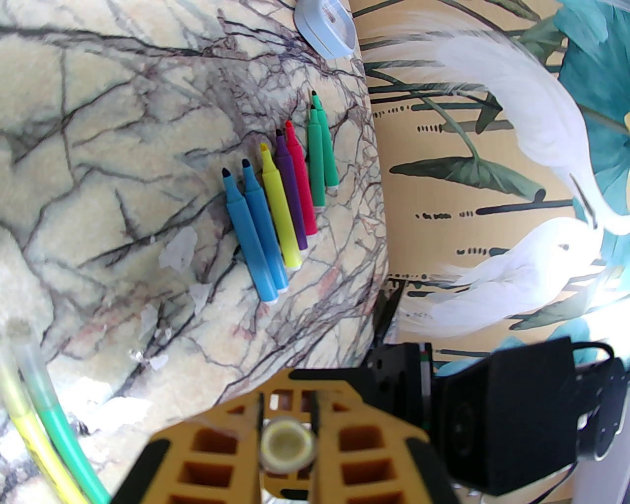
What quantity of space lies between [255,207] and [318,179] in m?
0.12

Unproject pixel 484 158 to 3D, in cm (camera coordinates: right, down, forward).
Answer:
(40.9, -17.2, 56.6)

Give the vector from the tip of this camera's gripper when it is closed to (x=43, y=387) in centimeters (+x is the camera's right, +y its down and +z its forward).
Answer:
(-11.0, 2.3, 1.7)

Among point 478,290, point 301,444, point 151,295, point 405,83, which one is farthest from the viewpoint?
point 478,290

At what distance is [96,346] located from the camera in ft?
0.49

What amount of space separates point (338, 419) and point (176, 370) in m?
0.16

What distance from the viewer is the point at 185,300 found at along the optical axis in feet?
0.69

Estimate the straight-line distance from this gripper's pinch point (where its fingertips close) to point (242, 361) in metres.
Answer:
0.18

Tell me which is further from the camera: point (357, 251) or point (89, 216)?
point (357, 251)

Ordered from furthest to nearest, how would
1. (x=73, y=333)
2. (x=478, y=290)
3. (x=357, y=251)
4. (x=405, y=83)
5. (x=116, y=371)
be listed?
(x=478, y=290)
(x=405, y=83)
(x=357, y=251)
(x=116, y=371)
(x=73, y=333)

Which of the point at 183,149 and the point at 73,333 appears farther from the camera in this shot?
the point at 183,149

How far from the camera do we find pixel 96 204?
15.2 cm

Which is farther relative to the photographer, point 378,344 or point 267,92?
point 378,344

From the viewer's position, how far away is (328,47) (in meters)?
0.34

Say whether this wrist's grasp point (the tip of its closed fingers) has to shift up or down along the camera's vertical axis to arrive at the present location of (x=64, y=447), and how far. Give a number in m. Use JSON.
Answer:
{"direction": "down", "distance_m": 0.060}

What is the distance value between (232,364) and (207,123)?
7.39 inches

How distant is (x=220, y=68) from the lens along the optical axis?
9.06 inches

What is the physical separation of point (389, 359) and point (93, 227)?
0.17 m

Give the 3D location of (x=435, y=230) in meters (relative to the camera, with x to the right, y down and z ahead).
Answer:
(0.328, -0.025, 0.670)

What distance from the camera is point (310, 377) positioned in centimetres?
13.6

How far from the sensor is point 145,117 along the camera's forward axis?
0.576 feet

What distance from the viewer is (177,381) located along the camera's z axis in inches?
7.90

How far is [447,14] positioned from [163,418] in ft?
2.55

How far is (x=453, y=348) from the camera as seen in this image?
29.21 inches

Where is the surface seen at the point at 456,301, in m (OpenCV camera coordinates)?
(0.410, 0.144, 0.699)

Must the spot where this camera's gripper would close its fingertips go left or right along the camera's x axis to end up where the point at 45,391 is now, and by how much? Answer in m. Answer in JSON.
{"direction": "left", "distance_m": 0.109}

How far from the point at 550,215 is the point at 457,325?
1.175 feet
